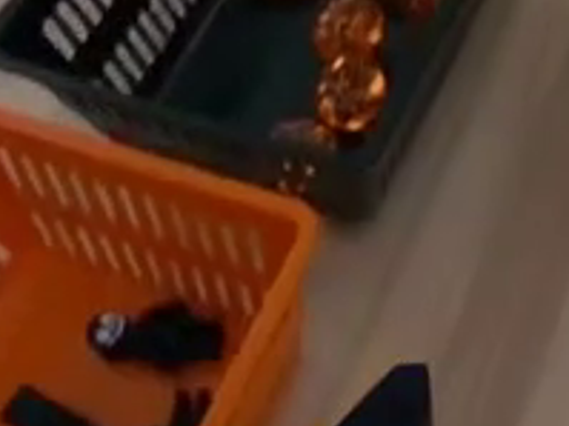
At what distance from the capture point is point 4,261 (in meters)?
0.288

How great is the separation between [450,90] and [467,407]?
0.109m

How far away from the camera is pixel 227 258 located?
0.246m

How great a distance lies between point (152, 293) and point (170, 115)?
0.055 m

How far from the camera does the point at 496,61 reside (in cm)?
30.2

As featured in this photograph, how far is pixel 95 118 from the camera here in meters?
0.279

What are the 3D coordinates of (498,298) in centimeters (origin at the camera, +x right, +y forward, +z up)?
(6.0, 25.6, -2.4)

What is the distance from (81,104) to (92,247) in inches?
1.54

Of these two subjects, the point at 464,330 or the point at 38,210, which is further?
the point at 38,210

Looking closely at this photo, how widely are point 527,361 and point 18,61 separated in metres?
0.154

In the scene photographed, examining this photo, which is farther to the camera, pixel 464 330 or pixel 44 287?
pixel 44 287

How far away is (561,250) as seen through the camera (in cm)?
26.0

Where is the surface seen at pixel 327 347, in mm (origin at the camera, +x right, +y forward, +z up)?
(12, 261, -37)

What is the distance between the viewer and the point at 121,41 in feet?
0.999

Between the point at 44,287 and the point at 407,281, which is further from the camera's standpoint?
the point at 44,287

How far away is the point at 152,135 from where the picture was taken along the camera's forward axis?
267 millimetres

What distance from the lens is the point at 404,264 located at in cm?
26.9

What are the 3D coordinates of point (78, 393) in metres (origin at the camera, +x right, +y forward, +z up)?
(-0.054, 0.268, -0.049)

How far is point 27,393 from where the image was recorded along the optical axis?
0.837ft

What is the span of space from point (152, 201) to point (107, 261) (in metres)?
0.045

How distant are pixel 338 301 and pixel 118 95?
0.259ft
